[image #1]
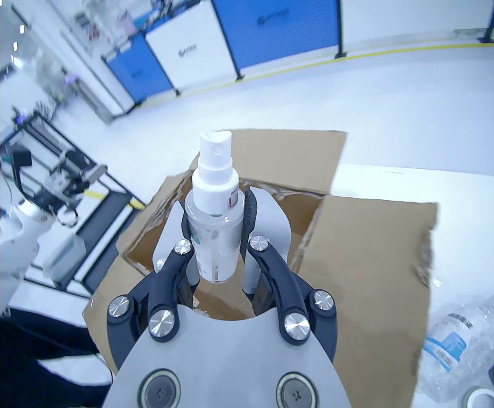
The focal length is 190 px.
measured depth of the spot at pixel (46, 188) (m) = 0.4
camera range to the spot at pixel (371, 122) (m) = 1.5
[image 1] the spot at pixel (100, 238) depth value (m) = 1.2
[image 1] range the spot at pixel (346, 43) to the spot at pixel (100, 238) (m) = 3.2
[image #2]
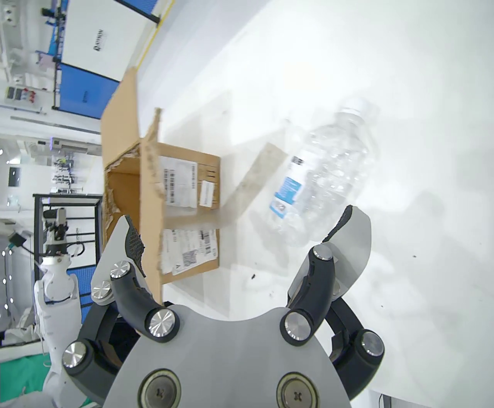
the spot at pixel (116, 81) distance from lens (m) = 3.3
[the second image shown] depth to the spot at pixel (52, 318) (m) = 0.5
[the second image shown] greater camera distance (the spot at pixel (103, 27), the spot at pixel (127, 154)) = spot at pixel (103, 27)
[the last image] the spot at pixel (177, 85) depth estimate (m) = 2.1
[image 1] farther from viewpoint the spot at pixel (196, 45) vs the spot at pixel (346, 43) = spot at pixel (196, 45)
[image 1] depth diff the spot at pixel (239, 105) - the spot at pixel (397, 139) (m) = 1.1
